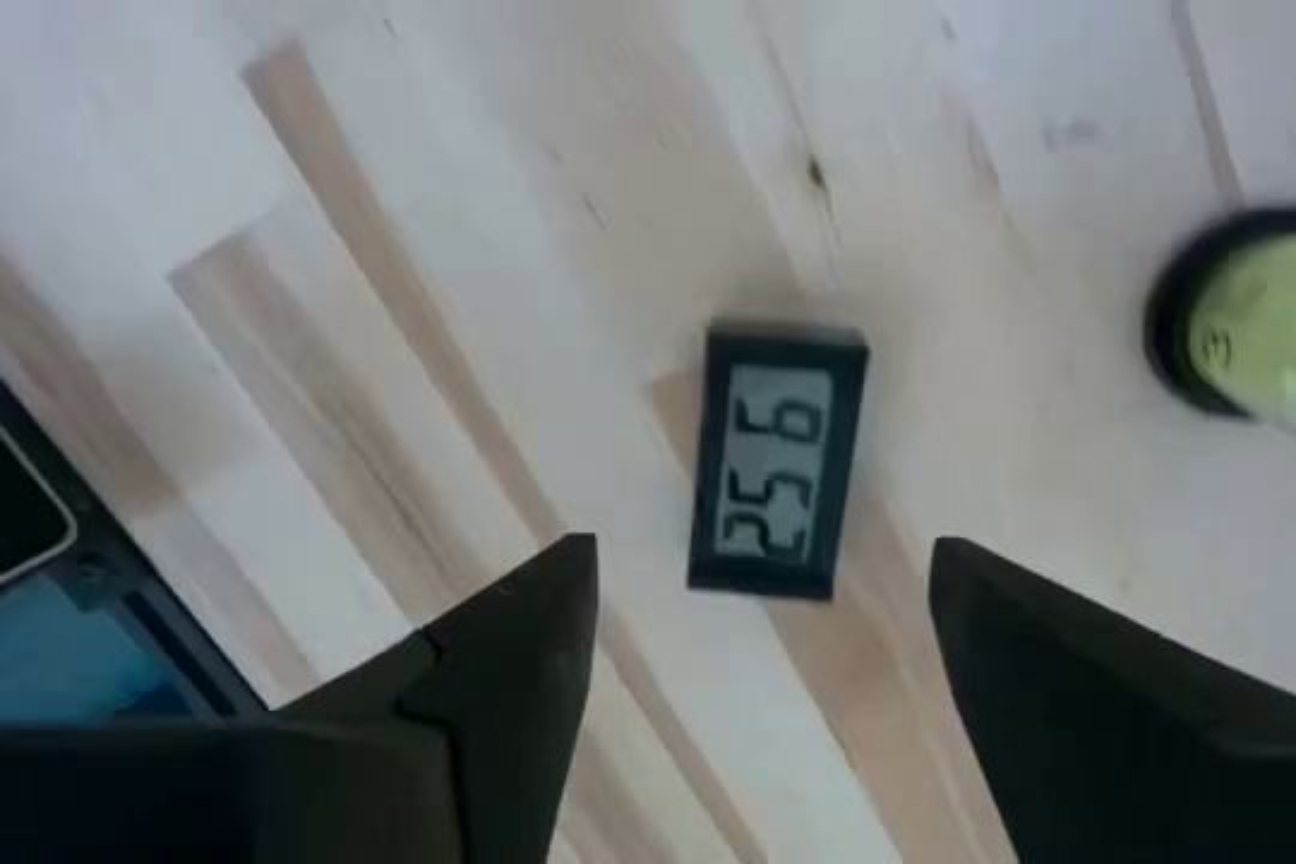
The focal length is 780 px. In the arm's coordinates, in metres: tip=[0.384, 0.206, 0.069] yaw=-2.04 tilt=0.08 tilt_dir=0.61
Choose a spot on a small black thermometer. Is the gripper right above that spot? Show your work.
Small black thermometer: pixel (781, 490)
Where the gripper would land: (764, 427)
Gap right in the image ~ 0.004 m
Gap up in the image ~ -0.015 m
Image right, in the arm's axes = (cos(yaw), sin(yaw)) = (cos(-2.04), sin(-2.04)) = (-0.452, -0.892)
Image up, in the arm's axes = (-sin(yaw), cos(yaw)) = (0.892, -0.452)
Move = gap right * image right + gap up * image up = 0.004 * (-0.452, -0.892) + (-0.015) * (0.892, -0.452) = (-0.015, 0.003) m
Goal = tip + move = (0.384, 0.206) + (-0.015, 0.003) = (0.369, 0.209) m
Distance to move = sqrt((-0.015)**2 + 0.003**2) = 0.015 m
Lined up (within 0.02 m)? 0.015 < 0.02, so yes
